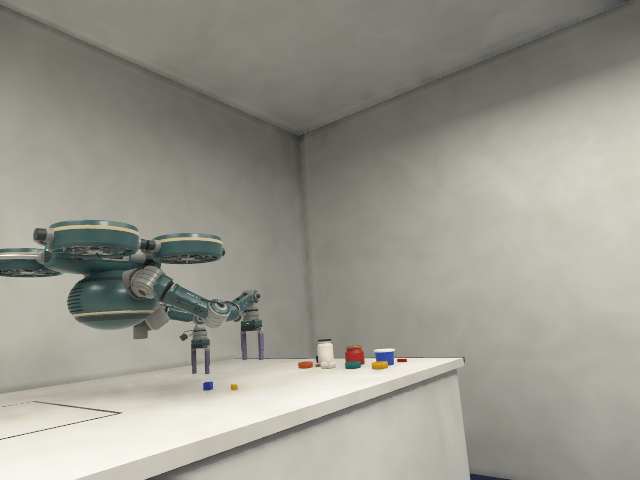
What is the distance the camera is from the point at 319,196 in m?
4.19

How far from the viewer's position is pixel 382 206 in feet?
12.30

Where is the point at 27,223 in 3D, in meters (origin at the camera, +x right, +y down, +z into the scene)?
(-1.583, -0.089, 2.361)

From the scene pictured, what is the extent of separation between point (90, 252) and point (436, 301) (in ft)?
8.70

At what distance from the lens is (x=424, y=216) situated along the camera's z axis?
3501 mm

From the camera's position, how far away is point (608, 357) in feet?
8.74

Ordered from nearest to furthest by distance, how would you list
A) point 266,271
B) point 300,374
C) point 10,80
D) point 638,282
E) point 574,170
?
point 300,374 → point 10,80 → point 638,282 → point 574,170 → point 266,271

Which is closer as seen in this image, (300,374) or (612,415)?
(300,374)

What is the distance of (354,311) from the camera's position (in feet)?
12.52

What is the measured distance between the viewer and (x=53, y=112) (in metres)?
2.57

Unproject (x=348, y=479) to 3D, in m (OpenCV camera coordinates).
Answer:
(0.091, 0.765, 1.394)

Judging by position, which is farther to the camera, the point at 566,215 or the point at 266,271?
the point at 266,271

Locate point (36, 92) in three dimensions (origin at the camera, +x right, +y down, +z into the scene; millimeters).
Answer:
(-1632, -849, 2510)

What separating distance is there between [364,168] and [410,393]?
96.64 inches

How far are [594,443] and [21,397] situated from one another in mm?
3133

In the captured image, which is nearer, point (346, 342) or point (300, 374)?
point (300, 374)

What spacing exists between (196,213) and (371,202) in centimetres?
149.0

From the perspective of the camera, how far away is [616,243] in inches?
106.17

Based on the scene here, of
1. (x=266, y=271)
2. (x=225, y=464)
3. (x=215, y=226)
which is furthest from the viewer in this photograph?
(x=266, y=271)

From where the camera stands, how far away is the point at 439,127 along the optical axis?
137.73 inches

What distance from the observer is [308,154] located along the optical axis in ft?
14.21

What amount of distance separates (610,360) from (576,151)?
1.34 metres

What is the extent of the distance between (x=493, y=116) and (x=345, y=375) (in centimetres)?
234.7
